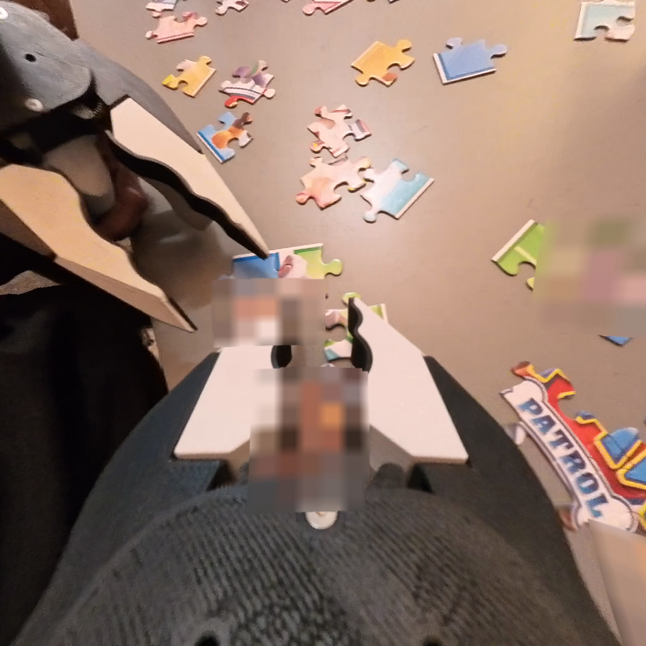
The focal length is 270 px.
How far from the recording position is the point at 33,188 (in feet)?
0.392

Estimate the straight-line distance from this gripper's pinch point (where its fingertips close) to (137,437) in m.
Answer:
0.106

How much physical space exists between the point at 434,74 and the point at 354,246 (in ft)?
0.516

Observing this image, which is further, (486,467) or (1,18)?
(1,18)

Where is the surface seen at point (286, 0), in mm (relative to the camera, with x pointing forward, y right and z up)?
(253, -34, 302)

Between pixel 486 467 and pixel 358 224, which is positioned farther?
pixel 358 224

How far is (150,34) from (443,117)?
30.1 centimetres

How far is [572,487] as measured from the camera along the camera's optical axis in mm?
132

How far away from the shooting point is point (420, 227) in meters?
0.178

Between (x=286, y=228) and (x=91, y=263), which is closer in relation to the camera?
(x=91, y=263)

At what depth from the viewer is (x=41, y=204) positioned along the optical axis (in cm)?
12.0

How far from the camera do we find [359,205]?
189 mm

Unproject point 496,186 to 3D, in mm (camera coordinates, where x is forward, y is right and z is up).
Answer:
(178, 114, 90)

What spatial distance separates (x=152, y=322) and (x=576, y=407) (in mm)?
259

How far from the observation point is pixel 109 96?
13.5 centimetres

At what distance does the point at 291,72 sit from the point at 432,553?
317 mm

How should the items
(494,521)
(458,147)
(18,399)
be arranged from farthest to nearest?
1. (458,147)
2. (18,399)
3. (494,521)

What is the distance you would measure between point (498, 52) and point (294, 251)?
21.8 cm

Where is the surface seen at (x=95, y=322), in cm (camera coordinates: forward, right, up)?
(19.4, -16.3, 0.0)

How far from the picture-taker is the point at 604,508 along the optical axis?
0.419 ft

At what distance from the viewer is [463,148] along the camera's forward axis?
0.619 feet

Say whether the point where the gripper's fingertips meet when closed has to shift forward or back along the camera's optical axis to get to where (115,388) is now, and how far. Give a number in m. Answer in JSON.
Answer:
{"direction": "forward", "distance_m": 0.027}

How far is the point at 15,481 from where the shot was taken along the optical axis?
0.141m

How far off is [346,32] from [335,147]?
122 millimetres

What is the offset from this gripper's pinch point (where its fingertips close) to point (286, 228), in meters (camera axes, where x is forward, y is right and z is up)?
(0.040, -0.026, 0.052)

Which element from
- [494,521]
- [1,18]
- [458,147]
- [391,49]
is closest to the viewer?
[494,521]

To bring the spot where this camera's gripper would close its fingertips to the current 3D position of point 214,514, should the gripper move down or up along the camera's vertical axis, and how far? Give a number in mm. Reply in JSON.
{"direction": "down", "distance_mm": 49}
